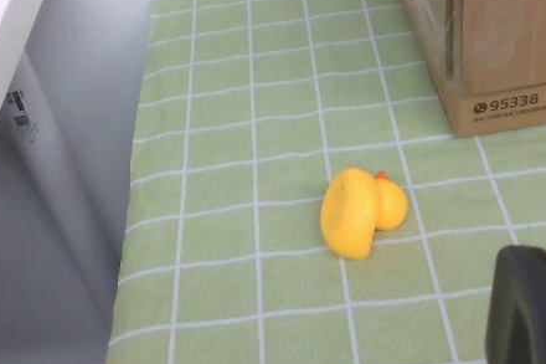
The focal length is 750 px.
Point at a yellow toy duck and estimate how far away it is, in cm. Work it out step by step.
Pixel: (362, 203)
Edges: (325, 240), (390, 180)
Size in pixels = sqrt((390 - 325)^2 + (240 - 180)^2) = 88 px
Actual size ≈ 5.3 cm
Distance = focal length * actual size / size in pixels = 750 * 5.3 / 88 = 45.2 cm
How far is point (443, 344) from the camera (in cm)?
38.1
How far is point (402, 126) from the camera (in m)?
0.510
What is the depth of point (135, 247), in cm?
46.5
